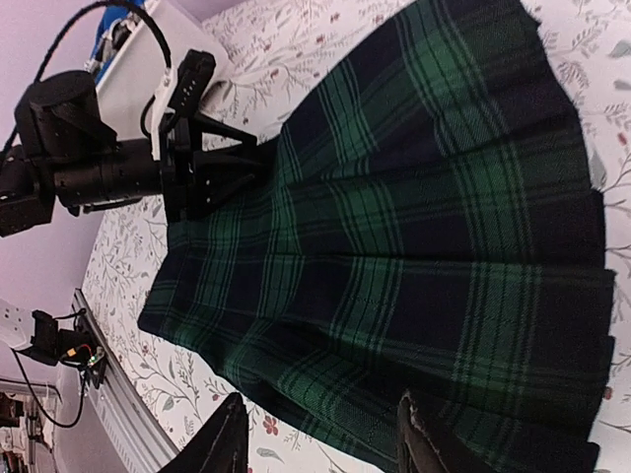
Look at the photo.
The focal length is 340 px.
**Robot, is the dark green-navy tartan garment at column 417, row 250 under 21cm from your finger tips?**
Yes.

